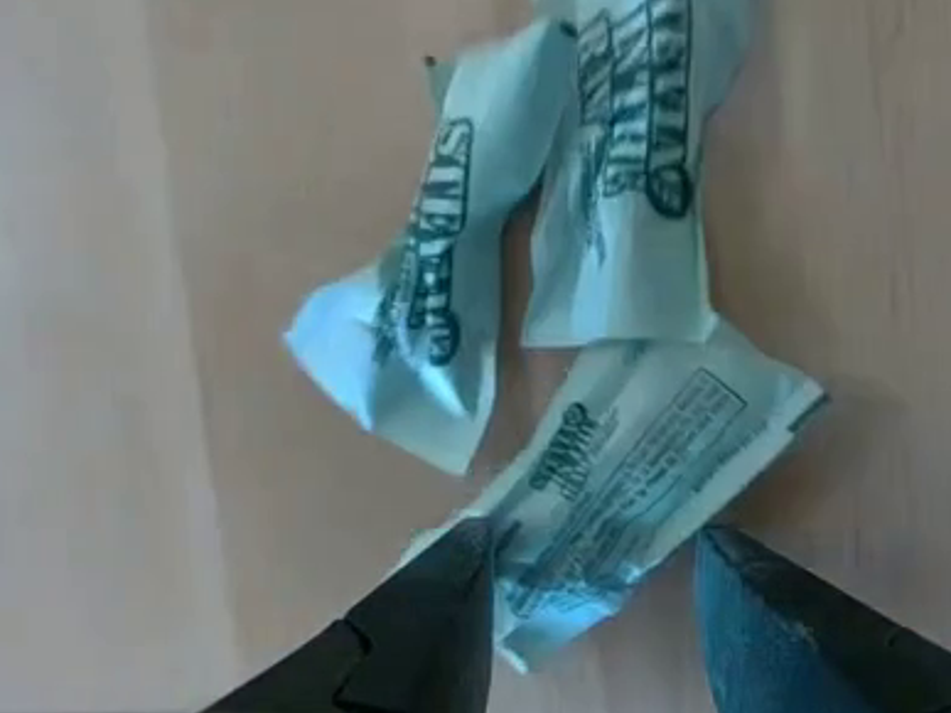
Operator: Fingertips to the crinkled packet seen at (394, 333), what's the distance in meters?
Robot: 0.043 metres
